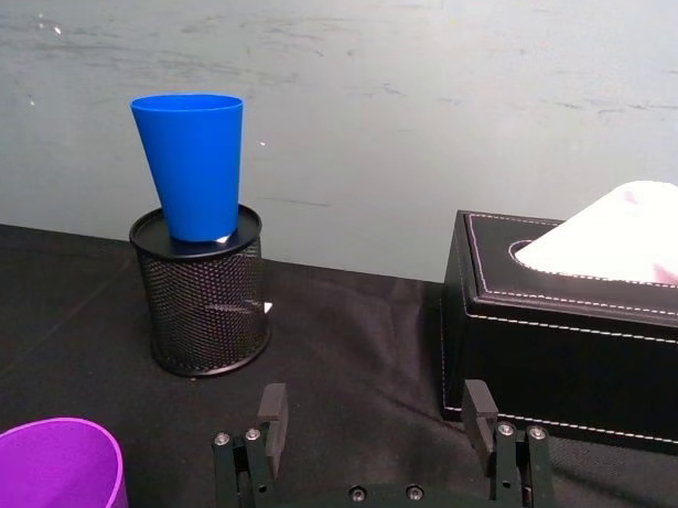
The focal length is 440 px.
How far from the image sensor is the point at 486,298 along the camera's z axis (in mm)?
232

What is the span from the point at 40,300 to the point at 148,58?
16.93 inches

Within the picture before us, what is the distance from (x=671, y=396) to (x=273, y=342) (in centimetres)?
25.5

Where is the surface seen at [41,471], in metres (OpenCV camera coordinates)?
(-0.121, 0.089, 0.177)

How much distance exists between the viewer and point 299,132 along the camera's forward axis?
64.7cm

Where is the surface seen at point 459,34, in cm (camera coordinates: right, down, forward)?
(15.1, -27.6, 54.0)

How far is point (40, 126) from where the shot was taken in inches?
29.20

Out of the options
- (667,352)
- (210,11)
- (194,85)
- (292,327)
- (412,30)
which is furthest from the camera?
(194,85)

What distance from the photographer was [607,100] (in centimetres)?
53.8

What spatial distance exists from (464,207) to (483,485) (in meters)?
0.469

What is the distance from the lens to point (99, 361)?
309 mm

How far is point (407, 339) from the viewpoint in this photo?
0.341 meters

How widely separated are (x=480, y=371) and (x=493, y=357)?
0.52 inches

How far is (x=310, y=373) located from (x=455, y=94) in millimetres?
437

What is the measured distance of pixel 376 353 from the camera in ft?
1.072

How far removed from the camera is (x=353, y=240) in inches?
28.23

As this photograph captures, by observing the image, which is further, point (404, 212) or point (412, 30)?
point (404, 212)

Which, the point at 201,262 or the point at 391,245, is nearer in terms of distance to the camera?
the point at 201,262

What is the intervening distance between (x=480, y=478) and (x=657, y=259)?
170 mm

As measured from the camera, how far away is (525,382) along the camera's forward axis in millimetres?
251

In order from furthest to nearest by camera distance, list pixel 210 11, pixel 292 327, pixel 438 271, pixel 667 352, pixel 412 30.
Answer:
pixel 438 271, pixel 210 11, pixel 412 30, pixel 292 327, pixel 667 352

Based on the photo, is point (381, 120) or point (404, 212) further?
point (404, 212)

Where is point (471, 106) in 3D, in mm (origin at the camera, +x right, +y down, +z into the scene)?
(177, -198, 577)
